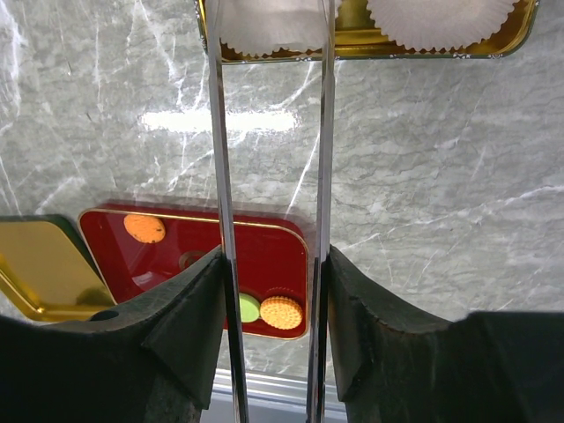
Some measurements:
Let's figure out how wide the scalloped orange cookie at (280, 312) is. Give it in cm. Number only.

4.8

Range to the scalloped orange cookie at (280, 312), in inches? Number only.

15.1

